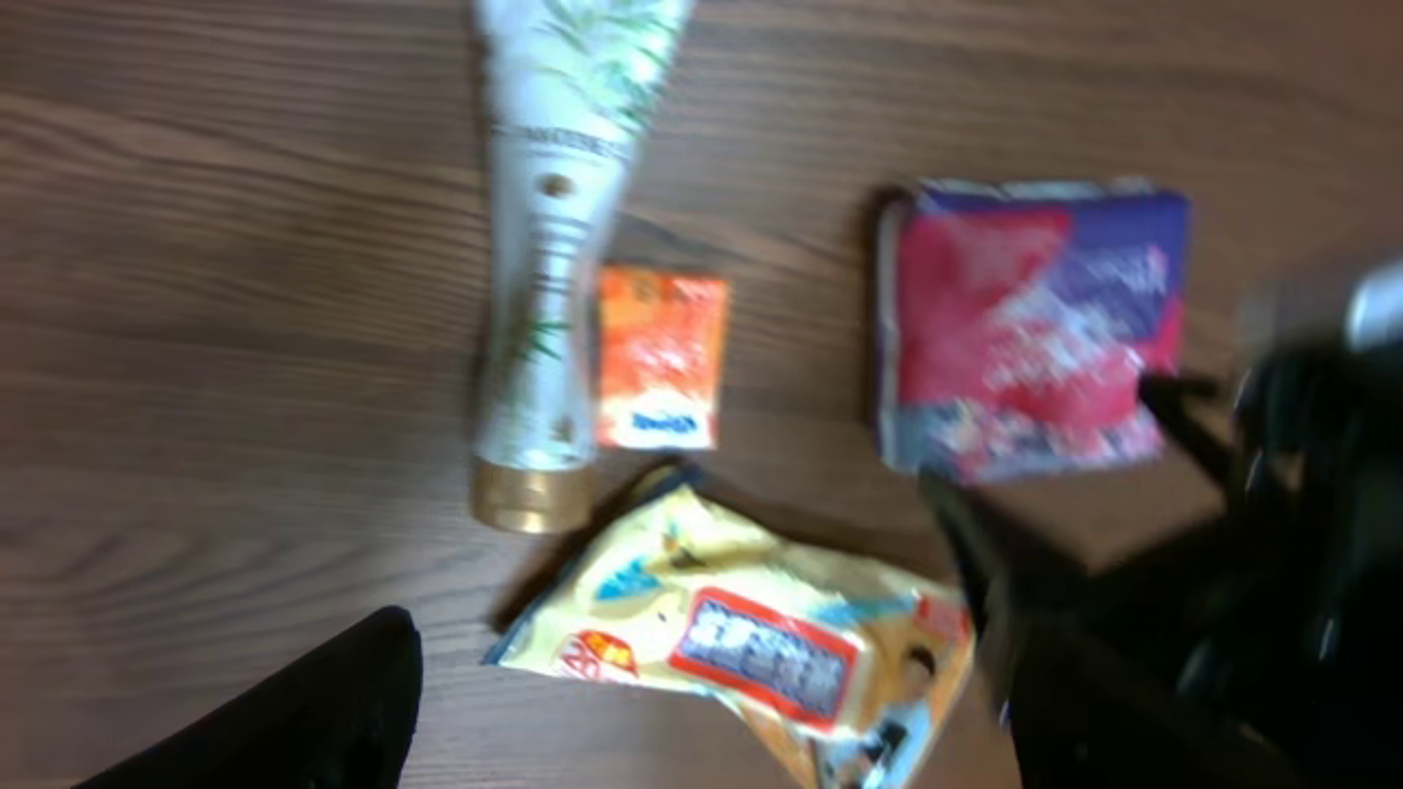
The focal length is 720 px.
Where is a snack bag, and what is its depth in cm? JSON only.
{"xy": [698, 605], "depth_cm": 32.2}
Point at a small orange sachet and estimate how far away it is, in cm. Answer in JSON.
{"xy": [660, 307], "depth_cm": 28.2}
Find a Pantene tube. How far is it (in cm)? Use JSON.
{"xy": [577, 51], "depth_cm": 24.3}
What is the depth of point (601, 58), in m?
0.245
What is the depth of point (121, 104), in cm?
24.4
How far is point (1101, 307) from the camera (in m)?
0.298
